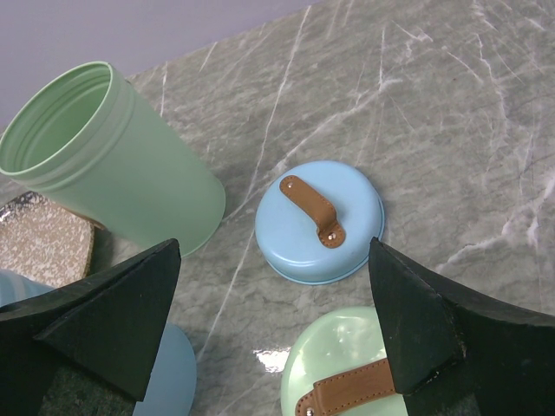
1. Is the green lid at (347, 373) less than 3.5 inches away from where the picture was taken? True or false?
False.
2. When you look at this photo, can you tell me which of the two, point (181, 47) or the blue lid at (321, 221), is positioned farther away from the camera that took it?
Point (181, 47).
3. What's the depth to point (414, 393)?
Around 3.8 inches.
4. Tell which is farther away: the green tin at (105, 165) or point (88, 306).
The green tin at (105, 165).
5. Work out how far point (380, 386) is from the camera's viewpoint.
Around 7.6 inches.
